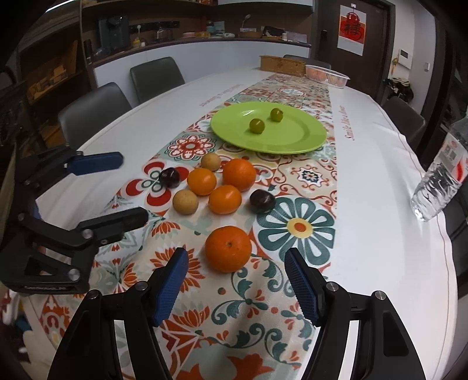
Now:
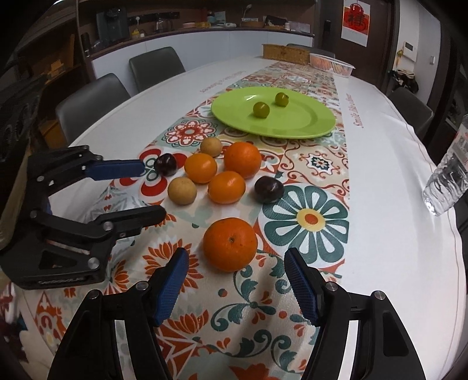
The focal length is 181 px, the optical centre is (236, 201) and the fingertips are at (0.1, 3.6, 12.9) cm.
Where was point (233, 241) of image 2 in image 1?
[230, 245]
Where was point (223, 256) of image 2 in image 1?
[221, 259]
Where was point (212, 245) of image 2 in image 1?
[212, 250]
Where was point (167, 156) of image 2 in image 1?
[171, 170]
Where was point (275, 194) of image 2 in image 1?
[268, 205]
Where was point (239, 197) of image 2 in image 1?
[236, 208]
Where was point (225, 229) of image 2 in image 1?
[223, 235]
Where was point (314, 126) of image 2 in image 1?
[306, 141]
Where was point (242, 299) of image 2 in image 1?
[239, 296]
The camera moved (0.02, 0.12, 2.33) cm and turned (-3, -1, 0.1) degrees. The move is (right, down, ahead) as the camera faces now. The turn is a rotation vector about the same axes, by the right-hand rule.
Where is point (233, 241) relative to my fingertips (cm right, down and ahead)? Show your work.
Match in image 1: (230, 245)
Lens distortion: small
Without the rotation = (230, 245) rotated by (3, 1, -0.1) degrees = (233, 235)
Parallax in y = 235 - 241 = -6 px, too small to triangulate
Depth by eye ≈ 12.0 cm
Right of the camera = (x - centre x) · depth / focal length = (233 - 236) · 12.0 / 181 = -0.2 cm
Down from the camera = (y - centre y) · depth / focal length = (241 - 201) · 12.0 / 181 = 2.7 cm
Offset = (right, down, depth) - fingertips = (-0.2, 2.7, 12.0) - (0.1, 3.6, 12.9) = (-0.3, -0.9, -0.9) cm
Between the fingers? maybe
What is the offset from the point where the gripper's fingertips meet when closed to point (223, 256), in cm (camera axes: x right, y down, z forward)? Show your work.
Match in image 1: (221, 259)
Lens distortion: small
Without the rotation = (221, 259) rotated by (3, 1, -0.1) degrees = (224, 249)
Parallax in y = 249 - 256 = -7 px, too small to triangulate
Depth by eye ≈ 11.8 cm
Right of the camera ≈ -0.9 cm
Down from the camera ≈ 3.8 cm
Offset = (right, down, depth) - fingertips = (-0.9, 3.8, 11.8) - (0.1, 3.6, 12.9) = (-1.0, 0.2, -1.1) cm
Between the fingers? yes
